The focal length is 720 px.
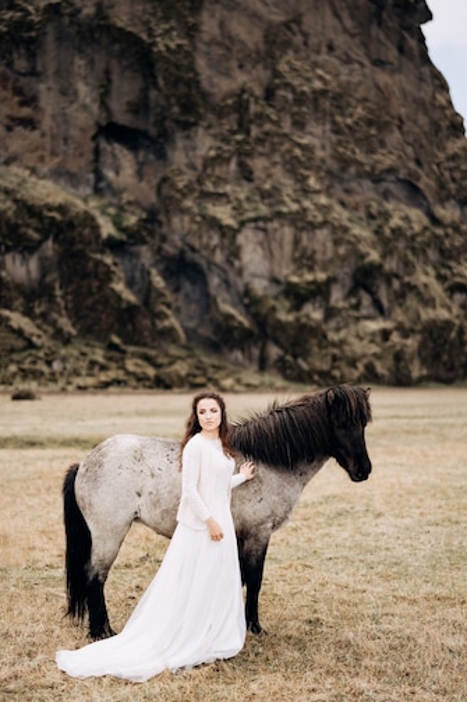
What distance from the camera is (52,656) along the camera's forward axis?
6849 millimetres

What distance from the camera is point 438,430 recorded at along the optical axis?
3101 cm

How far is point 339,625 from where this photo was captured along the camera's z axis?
7.91 metres

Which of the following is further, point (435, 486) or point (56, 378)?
point (56, 378)

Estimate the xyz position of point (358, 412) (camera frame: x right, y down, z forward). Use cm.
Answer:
(139, 69, 799)

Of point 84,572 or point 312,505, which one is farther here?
point 312,505

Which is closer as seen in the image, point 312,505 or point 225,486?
point 225,486

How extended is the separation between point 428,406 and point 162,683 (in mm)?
47508

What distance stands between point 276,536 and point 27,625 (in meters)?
5.77

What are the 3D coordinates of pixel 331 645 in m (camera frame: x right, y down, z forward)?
(0.99, 2.98, 7.23)

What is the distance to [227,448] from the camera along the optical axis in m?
7.13

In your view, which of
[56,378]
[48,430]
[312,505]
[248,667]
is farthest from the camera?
[56,378]

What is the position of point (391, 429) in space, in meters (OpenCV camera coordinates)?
(6.94, 3.47, 31.78)

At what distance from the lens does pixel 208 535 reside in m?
6.88

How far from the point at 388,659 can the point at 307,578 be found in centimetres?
315

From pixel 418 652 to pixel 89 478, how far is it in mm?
3742

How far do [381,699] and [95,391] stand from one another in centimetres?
6902

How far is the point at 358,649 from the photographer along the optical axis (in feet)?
23.3

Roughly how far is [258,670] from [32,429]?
972 inches

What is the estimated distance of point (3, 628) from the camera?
7.53 m

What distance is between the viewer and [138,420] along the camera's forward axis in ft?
119

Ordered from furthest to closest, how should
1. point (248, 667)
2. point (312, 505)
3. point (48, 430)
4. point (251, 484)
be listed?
1. point (48, 430)
2. point (312, 505)
3. point (251, 484)
4. point (248, 667)

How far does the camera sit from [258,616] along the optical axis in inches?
317
